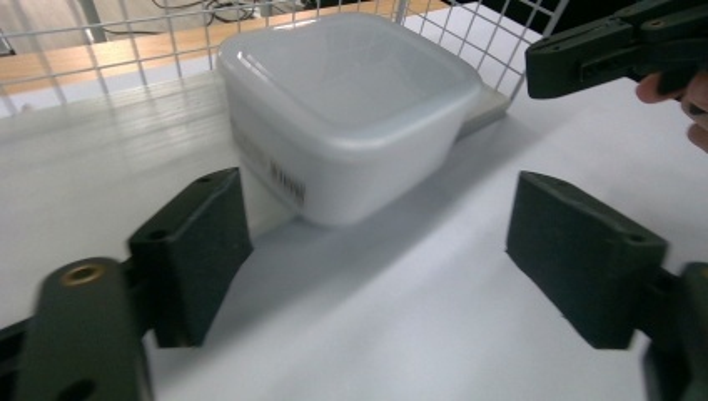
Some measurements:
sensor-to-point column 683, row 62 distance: 149 millimetres
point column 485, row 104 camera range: 320 millimetres
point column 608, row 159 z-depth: 322 millimetres
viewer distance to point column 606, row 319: 75 millimetres
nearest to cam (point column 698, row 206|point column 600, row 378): point column 600, row 378
